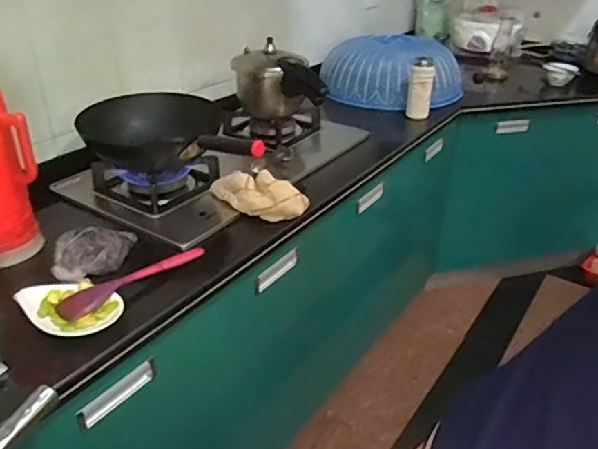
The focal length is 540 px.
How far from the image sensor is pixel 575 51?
1.999m

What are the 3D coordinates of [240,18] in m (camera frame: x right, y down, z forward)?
(-0.174, -0.614, 1.609)

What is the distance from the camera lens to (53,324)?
0.785 metres

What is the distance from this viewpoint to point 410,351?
74.67 inches

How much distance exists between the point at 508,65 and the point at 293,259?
63.06 inches

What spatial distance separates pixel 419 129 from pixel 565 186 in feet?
2.502

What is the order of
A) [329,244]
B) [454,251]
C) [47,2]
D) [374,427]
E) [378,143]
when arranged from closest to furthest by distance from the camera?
[47,2], [374,427], [378,143], [329,244], [454,251]

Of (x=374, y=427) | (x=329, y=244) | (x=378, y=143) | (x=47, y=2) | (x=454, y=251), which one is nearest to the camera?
(x=47, y=2)

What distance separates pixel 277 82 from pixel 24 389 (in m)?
0.899

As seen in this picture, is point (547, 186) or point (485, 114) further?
point (547, 186)

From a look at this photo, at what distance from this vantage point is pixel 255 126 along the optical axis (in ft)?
4.653

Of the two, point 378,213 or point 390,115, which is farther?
point 378,213

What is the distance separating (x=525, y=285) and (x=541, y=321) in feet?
0.734

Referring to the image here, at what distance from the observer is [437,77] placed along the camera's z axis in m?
1.665

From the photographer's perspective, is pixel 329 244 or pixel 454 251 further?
pixel 454 251

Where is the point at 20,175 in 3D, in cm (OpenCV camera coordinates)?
(-46.7, -8.2, 90.2)

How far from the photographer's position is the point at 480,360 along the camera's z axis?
75.30 inches

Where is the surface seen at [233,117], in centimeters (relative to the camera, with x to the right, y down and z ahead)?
(-17.1, -28.0, 141.4)

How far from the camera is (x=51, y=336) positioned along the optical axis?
766mm

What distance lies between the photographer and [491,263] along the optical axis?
2.295 m

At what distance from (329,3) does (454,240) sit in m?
1.050

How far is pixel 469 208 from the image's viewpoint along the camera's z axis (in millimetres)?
2104

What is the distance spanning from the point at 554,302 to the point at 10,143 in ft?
6.226
